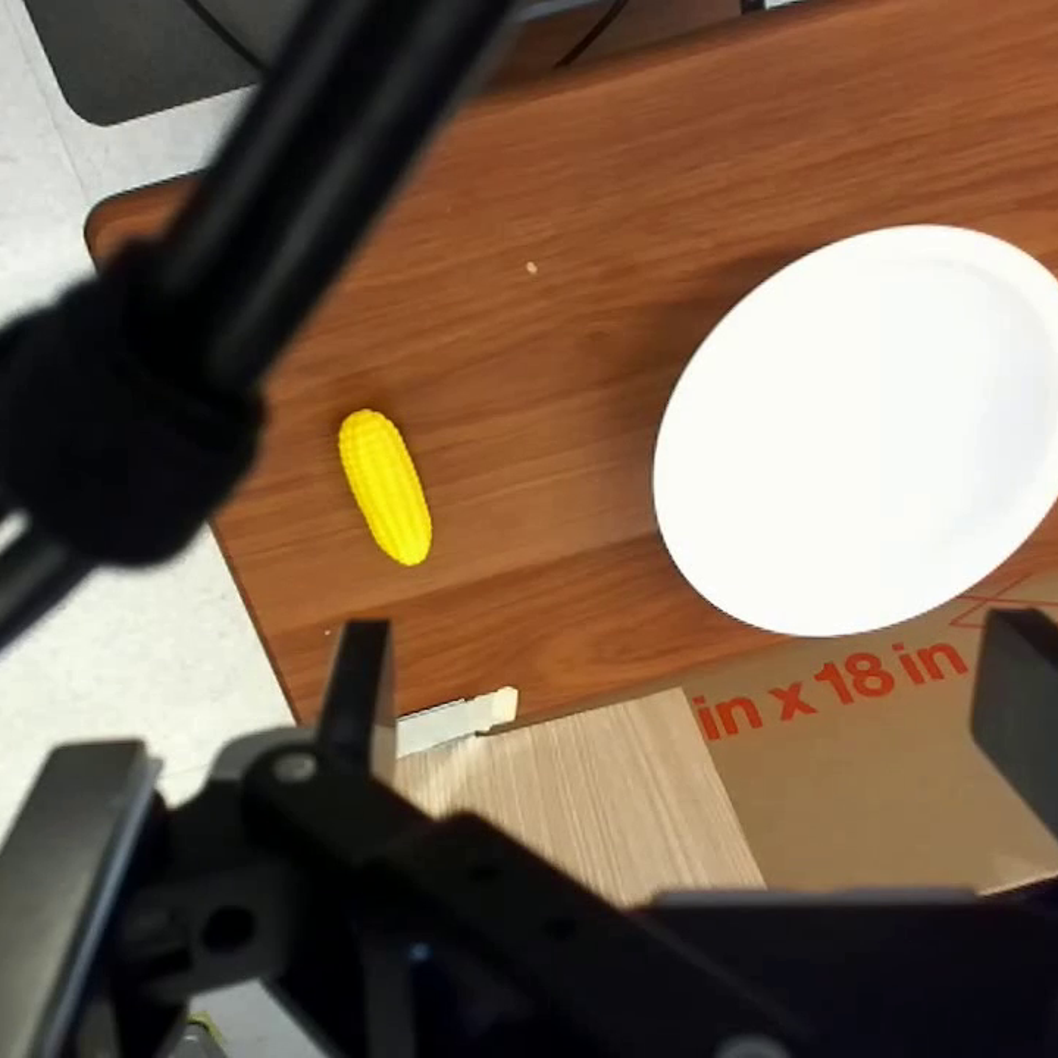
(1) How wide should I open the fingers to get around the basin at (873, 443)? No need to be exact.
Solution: 22cm
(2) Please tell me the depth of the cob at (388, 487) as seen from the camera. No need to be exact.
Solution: 52cm
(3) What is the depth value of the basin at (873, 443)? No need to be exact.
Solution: 58cm
